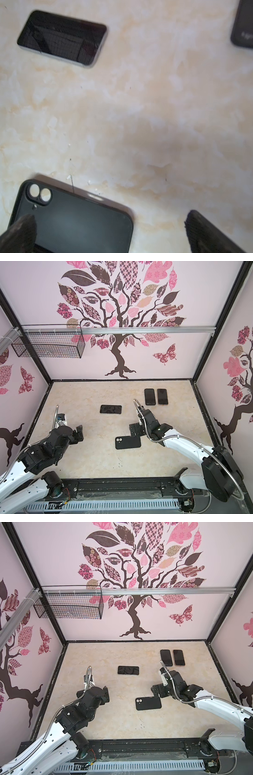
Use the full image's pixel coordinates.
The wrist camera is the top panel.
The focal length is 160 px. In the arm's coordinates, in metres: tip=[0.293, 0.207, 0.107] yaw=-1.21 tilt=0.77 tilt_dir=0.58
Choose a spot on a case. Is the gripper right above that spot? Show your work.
Case: pixel (84, 233)
Going straight down, the gripper lands at: (124, 200)
Offset right in the picture: about -0.049 m
Offset up in the picture: about -0.035 m
Picture right, in the arm's axes = (cos(yaw), sin(yaw)) = (cos(-1.21), sin(-1.21)) = (0.353, -0.936)
Picture up, in the arm's axes = (-sin(yaw), cos(yaw)) = (0.936, 0.353)
Move = offset right * picture right + offset up * picture up = -0.049 * (0.353, -0.936) + (-0.035) * (0.936, 0.353) = (-0.050, 0.034) m
Goal = tip + move = (0.293, 0.207) + (-0.050, 0.034) = (0.243, 0.241) m
Length of the move = sqrt((-0.050)^2 + 0.034^2) = 0.060 m
Lined up (within 0.02 m)? 0.060 >= 0.02, so no
